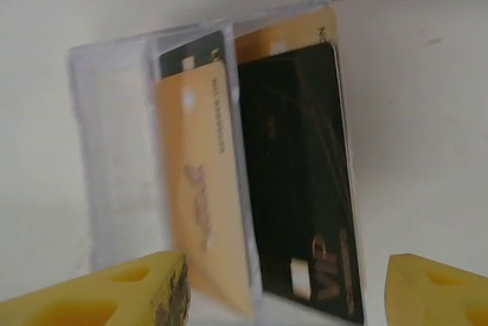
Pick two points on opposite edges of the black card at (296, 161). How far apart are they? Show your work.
Actual size ≈ 8.3 cm
Edge pixels: (285, 50), (312, 309)
Size in the image = √((312 − 285)² + (309 − 50)²) = 260 px
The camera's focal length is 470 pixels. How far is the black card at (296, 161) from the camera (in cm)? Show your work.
Depth = focal length × actual size / size in the image = 470 × 8.3 / 260 = 15.0 cm
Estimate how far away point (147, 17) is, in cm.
21.5
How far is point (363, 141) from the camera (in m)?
0.20
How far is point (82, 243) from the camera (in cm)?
22.1
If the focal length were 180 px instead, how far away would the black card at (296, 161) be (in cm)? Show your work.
Depth = focal length × actual size / size in the image = 180 × 8.3 / 260 = 5.7 cm
